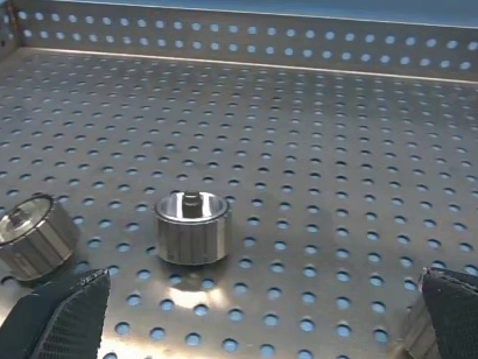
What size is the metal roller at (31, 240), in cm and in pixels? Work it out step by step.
Physical size ≈ 3.5 cm
Edges: (5, 262), (66, 211)
Size in pixels = √((66 − 5)² + (262 − 211)²) = 80 px
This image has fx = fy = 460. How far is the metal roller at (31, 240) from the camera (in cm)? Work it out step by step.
Distance = focal length × physical size / size in pixels = 460 × 3.5 / 80 = 20.1 cm
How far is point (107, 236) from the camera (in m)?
0.247
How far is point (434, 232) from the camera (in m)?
0.250
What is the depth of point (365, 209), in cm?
26.2
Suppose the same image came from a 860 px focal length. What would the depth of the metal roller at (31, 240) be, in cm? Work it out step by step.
Distance = focal length × physical size / size in pixels = 860 × 3.5 / 80 = 37.6 cm
